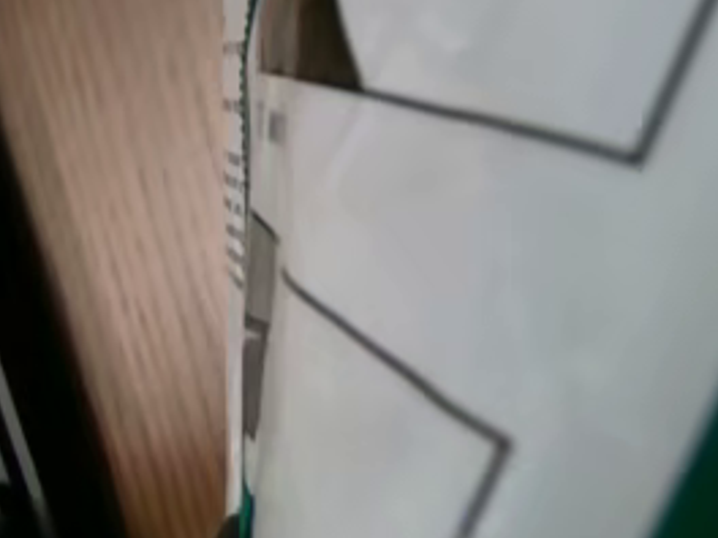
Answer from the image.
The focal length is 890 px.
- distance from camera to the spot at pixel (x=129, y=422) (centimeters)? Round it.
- 24 cm
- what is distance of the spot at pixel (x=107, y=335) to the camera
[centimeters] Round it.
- 24 cm
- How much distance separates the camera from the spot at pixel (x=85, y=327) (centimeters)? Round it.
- 24 cm
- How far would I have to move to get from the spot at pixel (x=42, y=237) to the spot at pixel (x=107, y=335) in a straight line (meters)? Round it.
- 0.03 m
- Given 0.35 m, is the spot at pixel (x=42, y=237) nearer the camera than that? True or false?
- true
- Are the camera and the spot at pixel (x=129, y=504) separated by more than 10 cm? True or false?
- true
